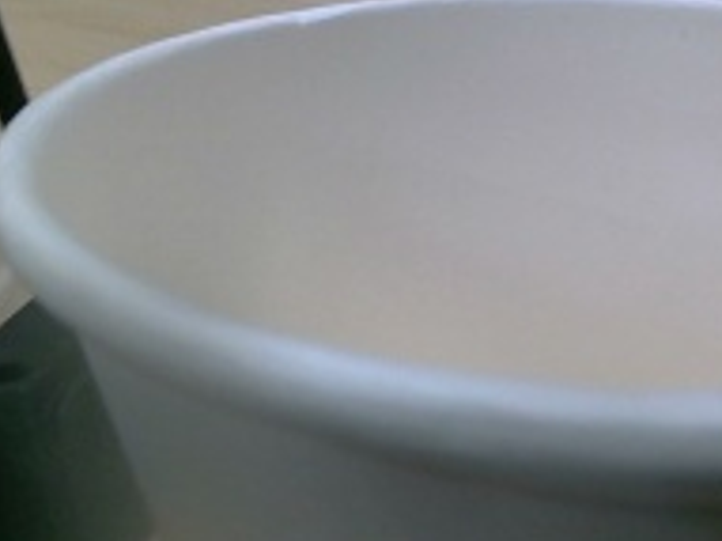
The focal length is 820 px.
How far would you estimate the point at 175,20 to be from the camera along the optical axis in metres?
0.412

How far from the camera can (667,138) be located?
0.106 metres

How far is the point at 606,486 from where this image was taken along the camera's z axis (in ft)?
0.132

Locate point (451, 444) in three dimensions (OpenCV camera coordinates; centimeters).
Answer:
(0.5, 0.9, 4.1)

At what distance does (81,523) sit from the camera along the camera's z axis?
0.236 ft

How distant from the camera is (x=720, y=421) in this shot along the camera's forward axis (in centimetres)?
3.9

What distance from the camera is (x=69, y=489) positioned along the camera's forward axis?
70mm

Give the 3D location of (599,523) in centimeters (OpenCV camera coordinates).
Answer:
(1.2, 1.3, 4.2)

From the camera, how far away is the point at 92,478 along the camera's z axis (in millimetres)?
72

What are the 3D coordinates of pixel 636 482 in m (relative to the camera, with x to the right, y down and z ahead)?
(0.014, 0.010, 0.040)

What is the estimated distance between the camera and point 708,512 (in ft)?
0.134

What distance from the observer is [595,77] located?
106 mm

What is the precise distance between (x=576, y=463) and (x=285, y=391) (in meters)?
0.016
